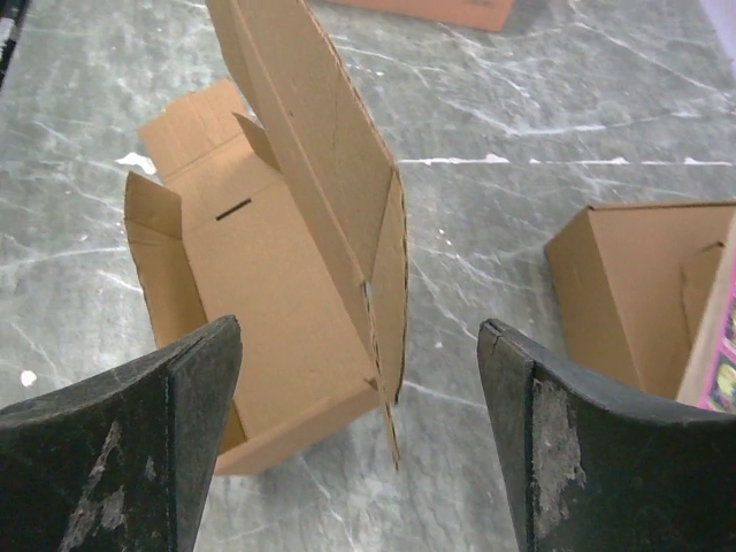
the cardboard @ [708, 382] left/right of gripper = Right
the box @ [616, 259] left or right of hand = Right
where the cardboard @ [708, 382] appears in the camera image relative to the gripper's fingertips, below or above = Below
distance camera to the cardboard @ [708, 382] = 0.228 meters
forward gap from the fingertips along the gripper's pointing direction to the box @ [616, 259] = 0.116 meters
